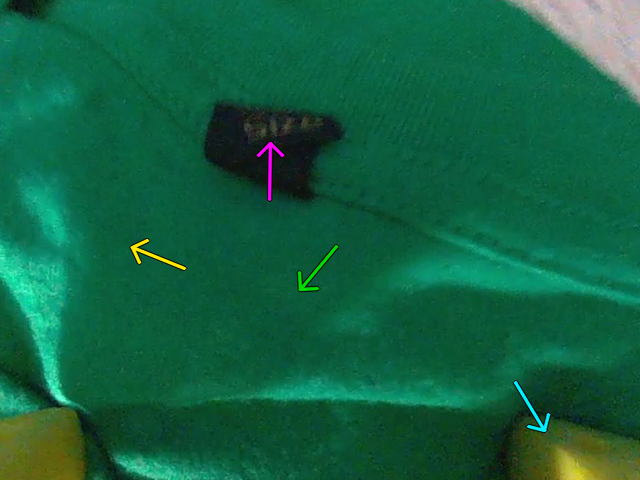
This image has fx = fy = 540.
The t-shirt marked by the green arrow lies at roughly 0.090 m from the camera.
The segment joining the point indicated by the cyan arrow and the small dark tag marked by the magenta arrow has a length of 0.064 m.
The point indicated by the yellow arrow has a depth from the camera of 0.092 m.
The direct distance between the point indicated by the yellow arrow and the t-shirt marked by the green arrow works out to 0.031 m.
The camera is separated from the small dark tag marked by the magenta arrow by 0.093 m.
